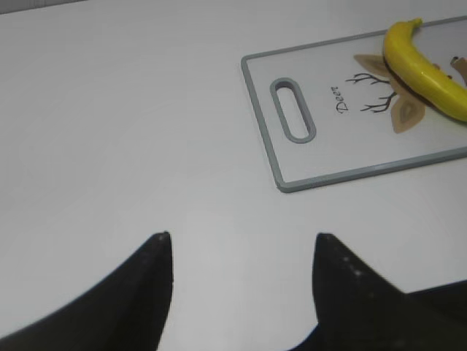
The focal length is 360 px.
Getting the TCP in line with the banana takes 0.225 metres to the right and 0.021 metres up.
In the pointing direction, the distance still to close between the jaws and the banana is 0.367 metres.
